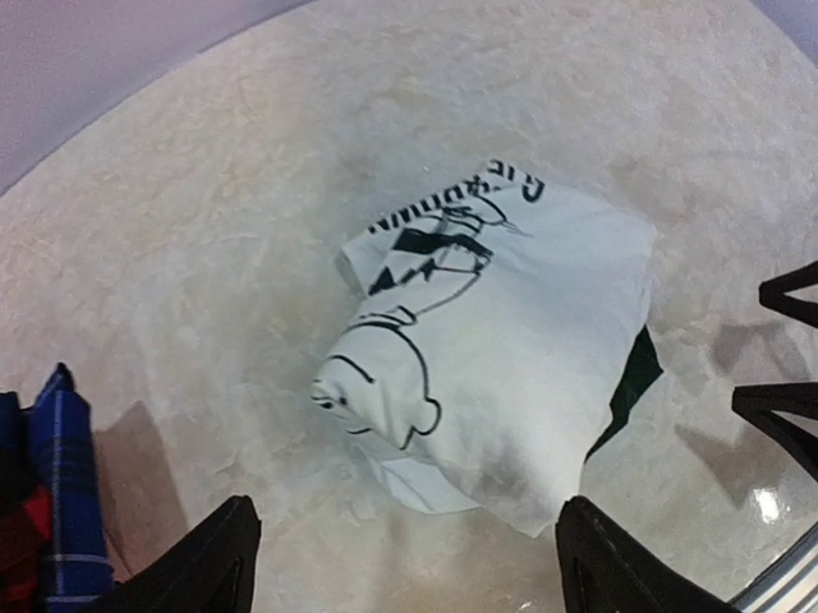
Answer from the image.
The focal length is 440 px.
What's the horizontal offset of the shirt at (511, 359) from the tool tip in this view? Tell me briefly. Roughly 45 mm to the right.
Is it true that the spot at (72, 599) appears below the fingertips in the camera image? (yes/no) Yes.
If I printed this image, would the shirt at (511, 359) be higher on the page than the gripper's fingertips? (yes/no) Yes.
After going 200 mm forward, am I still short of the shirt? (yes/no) No.
